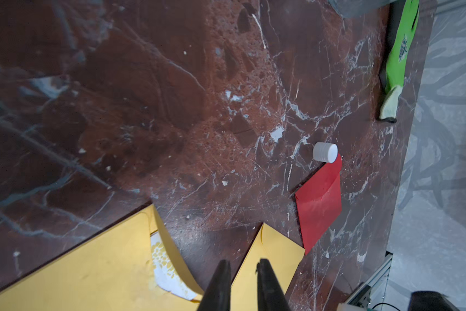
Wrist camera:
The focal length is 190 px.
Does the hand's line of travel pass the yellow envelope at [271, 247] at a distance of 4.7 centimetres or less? no
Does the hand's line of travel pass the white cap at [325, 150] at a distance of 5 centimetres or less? no
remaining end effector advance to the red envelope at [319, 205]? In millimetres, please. around 155 millimetres
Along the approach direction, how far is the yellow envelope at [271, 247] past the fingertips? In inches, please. around 3.6 inches
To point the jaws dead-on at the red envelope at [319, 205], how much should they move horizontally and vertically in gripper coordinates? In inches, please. right: 4.4 inches, down: 3.4 inches
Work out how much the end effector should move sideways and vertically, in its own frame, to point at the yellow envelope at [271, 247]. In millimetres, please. right: 33 millimetres, down: 93 millimetres
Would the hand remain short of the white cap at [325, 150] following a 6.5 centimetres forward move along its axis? yes
